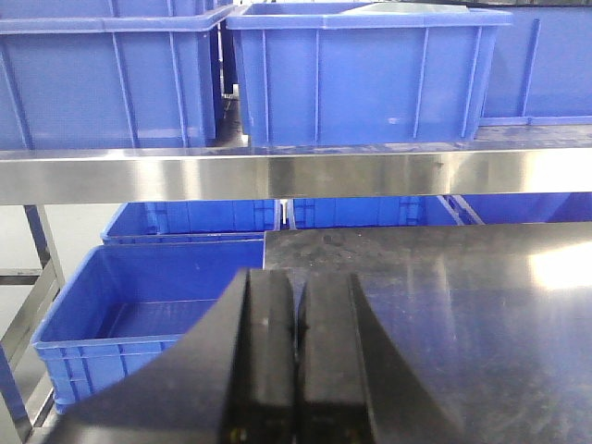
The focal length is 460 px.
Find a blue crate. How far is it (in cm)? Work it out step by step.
Position in the image: (391, 78)
Opposite edges: (238, 74), (487, 74)
Apparent size = 487 - 238 = 249 px
Physical size ~ 32.3 cm
Depth = focal length * physical size / apparent size = 460 * 32.3 / 249 = 59.7 cm
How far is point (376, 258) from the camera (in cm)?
53.9
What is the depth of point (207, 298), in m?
1.145
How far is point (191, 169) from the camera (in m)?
0.567
